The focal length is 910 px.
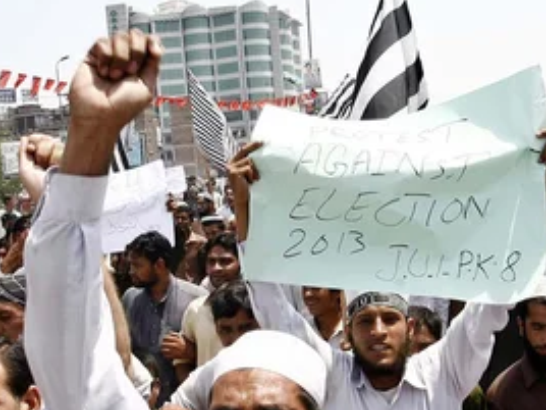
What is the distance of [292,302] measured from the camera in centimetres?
351

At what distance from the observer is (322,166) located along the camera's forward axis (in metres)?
2.91

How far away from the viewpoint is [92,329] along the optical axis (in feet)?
5.94

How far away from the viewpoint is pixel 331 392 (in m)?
3.32

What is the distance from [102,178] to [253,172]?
1.19 metres

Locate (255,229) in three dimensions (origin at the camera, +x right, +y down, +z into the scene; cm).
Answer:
(-5, 8, 283)

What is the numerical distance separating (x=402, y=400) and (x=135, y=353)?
160 cm

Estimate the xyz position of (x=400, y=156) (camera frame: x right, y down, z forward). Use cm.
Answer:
(40, -15, 293)

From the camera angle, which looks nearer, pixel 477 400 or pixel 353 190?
pixel 353 190

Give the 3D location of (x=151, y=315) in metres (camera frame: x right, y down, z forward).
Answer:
(-0.77, 0.70, 5.73)

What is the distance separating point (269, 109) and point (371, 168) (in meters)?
0.40

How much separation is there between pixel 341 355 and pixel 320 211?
0.85 m

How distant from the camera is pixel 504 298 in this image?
2.64m

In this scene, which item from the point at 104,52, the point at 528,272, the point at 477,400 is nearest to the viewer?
the point at 104,52

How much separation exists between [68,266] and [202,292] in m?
4.04

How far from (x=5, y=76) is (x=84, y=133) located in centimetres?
1330

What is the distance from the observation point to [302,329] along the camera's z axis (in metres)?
3.23

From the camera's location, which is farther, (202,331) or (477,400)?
(202,331)

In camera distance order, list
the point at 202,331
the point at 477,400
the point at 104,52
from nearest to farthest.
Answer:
the point at 104,52 → the point at 477,400 → the point at 202,331

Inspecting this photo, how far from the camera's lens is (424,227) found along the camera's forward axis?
9.18 feet

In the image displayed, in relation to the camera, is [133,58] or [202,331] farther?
[202,331]

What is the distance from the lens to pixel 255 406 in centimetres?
198

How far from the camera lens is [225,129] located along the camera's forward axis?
31.0 ft
